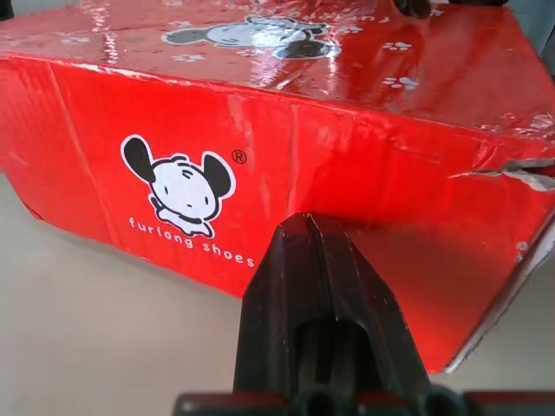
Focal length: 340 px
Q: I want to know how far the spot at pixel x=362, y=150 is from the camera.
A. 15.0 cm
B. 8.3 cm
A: B
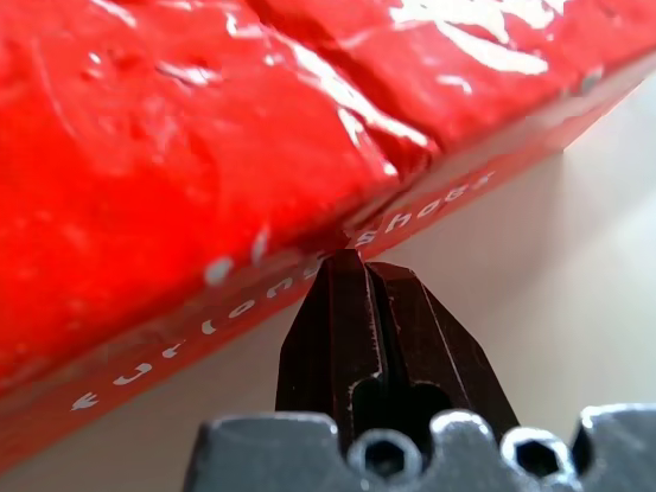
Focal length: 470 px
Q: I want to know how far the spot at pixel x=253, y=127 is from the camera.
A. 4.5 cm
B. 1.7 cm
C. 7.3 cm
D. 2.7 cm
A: C
